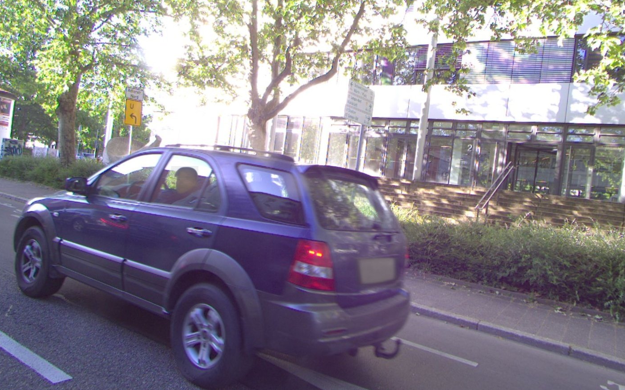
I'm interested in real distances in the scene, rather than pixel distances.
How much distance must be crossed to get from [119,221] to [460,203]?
13.5 metres

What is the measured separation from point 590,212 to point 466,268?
322 inches

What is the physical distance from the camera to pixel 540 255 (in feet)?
24.3

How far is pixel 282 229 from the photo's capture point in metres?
3.02

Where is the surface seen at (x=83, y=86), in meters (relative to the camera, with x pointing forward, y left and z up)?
(19.26, 9.53, 4.38)

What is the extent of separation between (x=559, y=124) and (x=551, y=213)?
6.81 metres

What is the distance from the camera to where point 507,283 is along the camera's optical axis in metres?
7.75

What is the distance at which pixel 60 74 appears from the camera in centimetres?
1652

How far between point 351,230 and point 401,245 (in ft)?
2.14

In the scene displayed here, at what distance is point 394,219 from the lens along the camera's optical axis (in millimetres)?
3549

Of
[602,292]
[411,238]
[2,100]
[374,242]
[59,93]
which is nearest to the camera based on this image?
[374,242]

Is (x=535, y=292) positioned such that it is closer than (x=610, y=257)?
No

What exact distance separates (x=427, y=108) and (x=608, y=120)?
7.49 m

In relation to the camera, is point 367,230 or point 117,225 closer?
point 367,230

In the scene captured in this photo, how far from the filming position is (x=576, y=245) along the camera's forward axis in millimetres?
7463

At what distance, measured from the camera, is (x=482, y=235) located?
9.16 metres

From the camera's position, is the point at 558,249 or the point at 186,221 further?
the point at 558,249

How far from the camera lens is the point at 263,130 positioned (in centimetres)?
1235

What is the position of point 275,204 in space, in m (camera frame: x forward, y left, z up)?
(3.22, 0.26, -0.07)

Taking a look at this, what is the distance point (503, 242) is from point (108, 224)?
21.0 ft

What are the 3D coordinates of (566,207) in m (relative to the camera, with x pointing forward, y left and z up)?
(14.02, -8.44, -0.42)

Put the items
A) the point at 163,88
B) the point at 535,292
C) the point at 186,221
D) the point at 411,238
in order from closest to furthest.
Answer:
the point at 186,221
the point at 411,238
the point at 535,292
the point at 163,88

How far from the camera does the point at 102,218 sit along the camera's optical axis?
4098 millimetres
